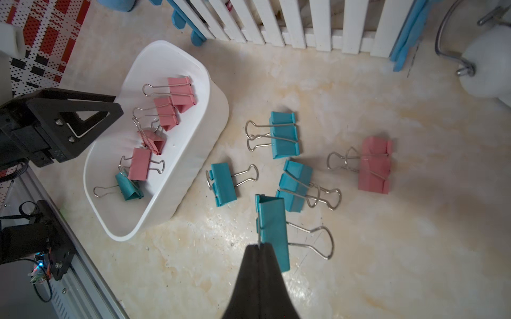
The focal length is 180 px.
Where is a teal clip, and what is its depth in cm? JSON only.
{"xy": [283, 134], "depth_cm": 21.2}
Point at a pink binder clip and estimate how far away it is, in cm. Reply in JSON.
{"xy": [141, 157], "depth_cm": 30.4}
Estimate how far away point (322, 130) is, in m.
0.212
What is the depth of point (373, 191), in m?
0.172
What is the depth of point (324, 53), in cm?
22.3
